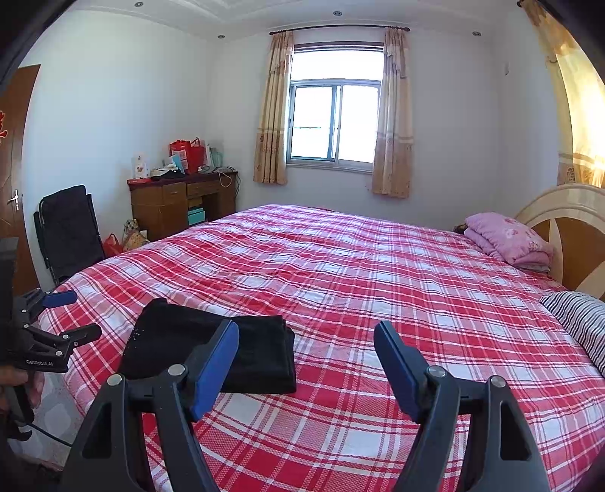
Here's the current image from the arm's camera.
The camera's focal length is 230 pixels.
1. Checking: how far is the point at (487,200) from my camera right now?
Roughly 175 cm from the viewpoint.
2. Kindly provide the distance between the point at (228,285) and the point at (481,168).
Best guess: 249 cm.
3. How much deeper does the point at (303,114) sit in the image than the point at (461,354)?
It's 189 cm farther away.
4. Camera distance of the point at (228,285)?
56 cm, roughly.
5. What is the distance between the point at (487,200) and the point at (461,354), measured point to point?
225 cm
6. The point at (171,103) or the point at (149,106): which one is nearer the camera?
The point at (149,106), I think.
